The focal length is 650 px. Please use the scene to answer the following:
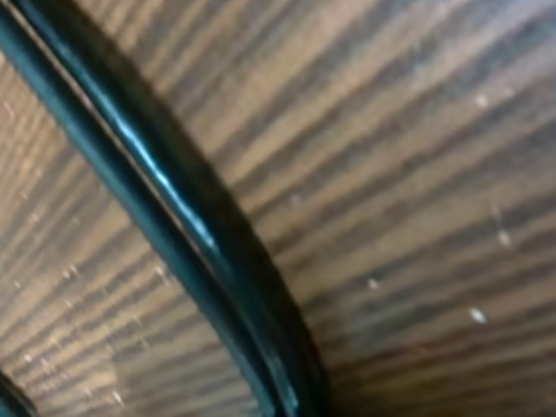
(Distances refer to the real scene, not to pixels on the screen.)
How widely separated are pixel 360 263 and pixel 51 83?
0.147 ft

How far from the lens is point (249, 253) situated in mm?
80

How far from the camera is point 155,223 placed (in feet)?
0.269

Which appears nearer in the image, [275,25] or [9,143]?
[275,25]

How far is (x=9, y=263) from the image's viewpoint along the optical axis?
4.53 inches

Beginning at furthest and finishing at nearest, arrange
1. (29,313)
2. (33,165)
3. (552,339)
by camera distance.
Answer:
1. (29,313)
2. (33,165)
3. (552,339)

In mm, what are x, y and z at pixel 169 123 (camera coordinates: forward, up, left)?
(78, 10, 13)

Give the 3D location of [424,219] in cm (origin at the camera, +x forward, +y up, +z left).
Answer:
(6.6, -0.1, -1.3)

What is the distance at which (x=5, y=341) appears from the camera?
0.431 ft

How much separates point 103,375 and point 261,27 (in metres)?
0.074

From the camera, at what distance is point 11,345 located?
131mm

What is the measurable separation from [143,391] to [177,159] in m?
0.048

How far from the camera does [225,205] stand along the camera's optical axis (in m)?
0.079

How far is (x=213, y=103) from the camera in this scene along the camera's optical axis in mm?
73

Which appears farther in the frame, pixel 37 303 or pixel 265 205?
pixel 37 303

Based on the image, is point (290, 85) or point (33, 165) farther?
point (33, 165)

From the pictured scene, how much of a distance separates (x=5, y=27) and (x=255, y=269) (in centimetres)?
4.5

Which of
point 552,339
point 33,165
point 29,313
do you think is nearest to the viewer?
point 552,339

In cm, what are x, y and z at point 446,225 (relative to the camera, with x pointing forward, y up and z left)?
(6.5, -0.2, -1.5)

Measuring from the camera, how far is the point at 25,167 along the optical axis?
0.322 feet

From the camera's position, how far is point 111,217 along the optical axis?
92 millimetres

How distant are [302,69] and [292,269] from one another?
2.4cm
